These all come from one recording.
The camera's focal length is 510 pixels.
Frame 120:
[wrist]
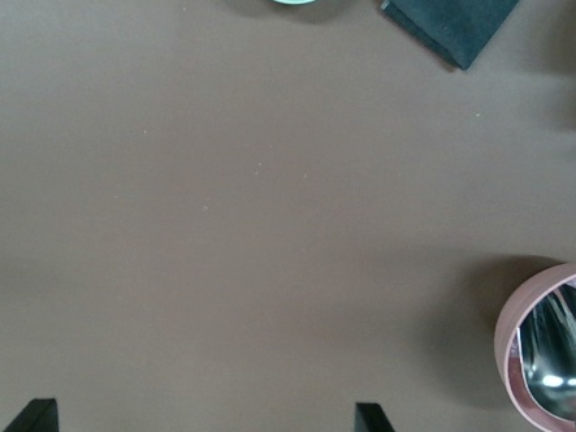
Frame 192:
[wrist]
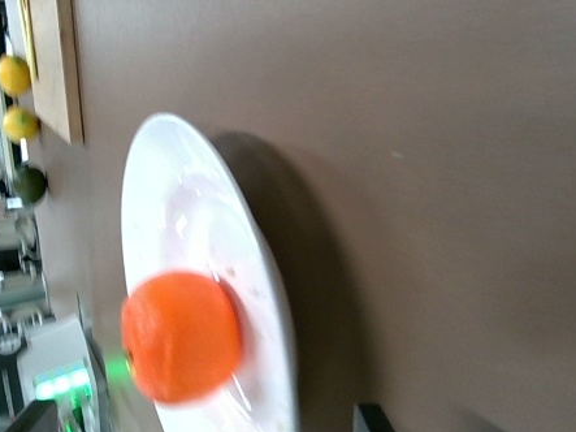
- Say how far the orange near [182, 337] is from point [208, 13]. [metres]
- 0.166 m
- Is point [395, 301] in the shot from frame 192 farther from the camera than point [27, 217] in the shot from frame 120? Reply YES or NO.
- NO
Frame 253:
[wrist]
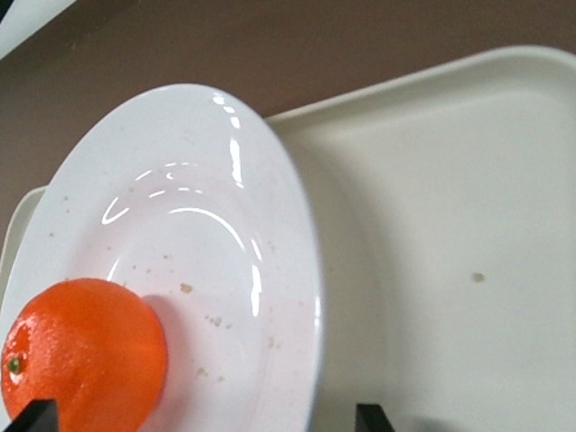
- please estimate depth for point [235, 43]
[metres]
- 0.270 m
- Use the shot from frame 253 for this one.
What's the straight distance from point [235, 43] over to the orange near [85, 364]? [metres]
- 0.178 m
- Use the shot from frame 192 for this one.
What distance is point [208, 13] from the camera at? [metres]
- 0.262 m
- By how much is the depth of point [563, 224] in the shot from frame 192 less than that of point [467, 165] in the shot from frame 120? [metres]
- 0.451 m
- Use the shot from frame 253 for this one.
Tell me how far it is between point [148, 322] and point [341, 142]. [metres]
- 0.112 m
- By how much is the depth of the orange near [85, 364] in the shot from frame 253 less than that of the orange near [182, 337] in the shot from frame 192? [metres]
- 0.049 m
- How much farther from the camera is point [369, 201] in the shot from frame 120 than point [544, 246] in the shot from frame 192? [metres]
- 0.450 m
